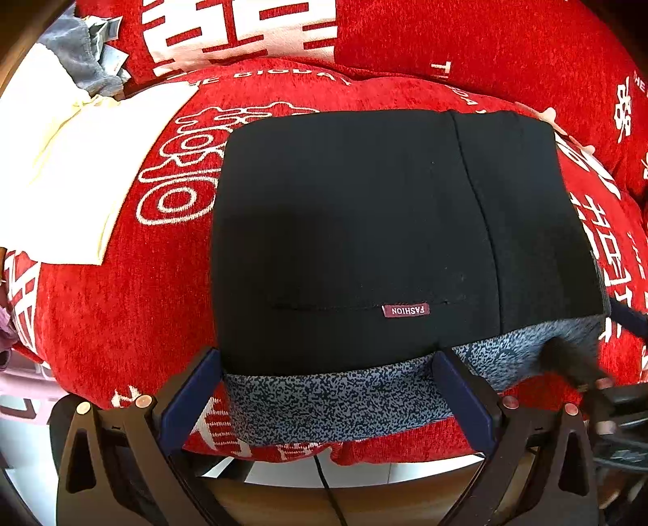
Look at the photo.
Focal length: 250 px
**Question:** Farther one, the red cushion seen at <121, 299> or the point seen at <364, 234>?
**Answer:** The red cushion is the more distant one.

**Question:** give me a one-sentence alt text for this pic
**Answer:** A folded black garment with a speckled grey band lies on red cushions, with two grippers in the foreground.

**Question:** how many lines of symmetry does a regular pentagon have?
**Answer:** five lines

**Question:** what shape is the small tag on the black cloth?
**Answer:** It's a small, narrow rectangle.

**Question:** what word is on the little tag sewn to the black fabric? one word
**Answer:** Fashion

